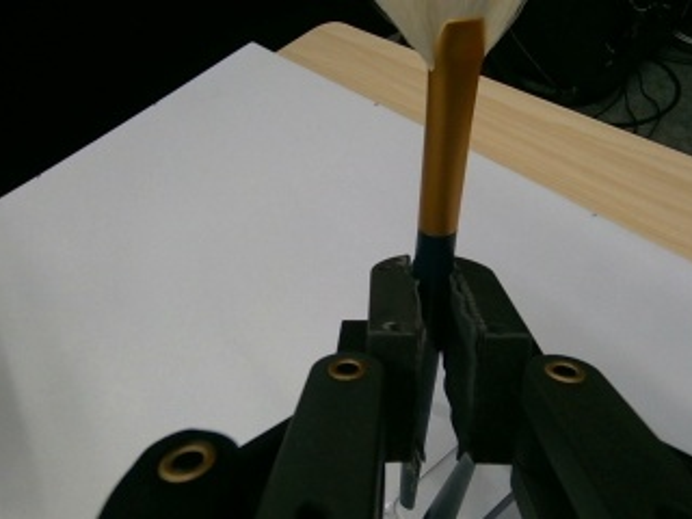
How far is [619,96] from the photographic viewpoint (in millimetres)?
1314

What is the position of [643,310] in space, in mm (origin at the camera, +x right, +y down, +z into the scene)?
(153, 26, 230)

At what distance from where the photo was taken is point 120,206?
39.4 centimetres

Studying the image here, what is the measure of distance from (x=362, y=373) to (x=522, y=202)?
25.3 cm

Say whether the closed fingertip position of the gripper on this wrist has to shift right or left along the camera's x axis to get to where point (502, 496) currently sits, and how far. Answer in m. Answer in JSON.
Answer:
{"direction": "right", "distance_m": 0.050}

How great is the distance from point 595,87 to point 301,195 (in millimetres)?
1270

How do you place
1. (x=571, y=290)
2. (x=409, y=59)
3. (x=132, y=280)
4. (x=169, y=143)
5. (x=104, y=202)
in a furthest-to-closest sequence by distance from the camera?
(x=409, y=59) > (x=169, y=143) > (x=104, y=202) > (x=132, y=280) > (x=571, y=290)

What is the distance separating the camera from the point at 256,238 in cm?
33.0

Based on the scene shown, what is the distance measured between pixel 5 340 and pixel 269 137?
0.240 meters

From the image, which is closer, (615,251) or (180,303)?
(615,251)

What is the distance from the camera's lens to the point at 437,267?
9.2 cm

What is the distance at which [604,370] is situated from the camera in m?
0.217

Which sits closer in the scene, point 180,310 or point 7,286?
point 180,310

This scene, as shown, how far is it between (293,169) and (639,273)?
0.806 feet

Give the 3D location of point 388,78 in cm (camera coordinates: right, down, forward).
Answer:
(4.1, -17.3, 44.8)

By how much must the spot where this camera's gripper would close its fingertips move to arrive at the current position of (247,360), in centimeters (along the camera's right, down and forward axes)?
(-7.3, 4.9, 16.2)

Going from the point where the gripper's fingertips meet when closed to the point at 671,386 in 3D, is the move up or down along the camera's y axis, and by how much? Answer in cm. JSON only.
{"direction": "down", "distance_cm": 5.0}

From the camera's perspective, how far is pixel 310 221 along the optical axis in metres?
0.327

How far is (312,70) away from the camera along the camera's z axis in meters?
0.490

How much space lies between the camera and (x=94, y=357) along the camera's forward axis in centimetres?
30.6

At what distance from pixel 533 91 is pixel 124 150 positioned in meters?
1.248

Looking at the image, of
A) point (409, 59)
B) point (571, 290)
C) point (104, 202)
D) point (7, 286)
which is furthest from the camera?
point (409, 59)

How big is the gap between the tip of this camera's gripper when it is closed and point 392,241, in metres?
0.187

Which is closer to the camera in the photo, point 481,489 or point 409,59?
point 481,489

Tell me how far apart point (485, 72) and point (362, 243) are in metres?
1.276

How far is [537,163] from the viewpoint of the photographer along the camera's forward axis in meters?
0.338

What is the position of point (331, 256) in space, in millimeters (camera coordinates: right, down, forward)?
(-8, -2, 303)
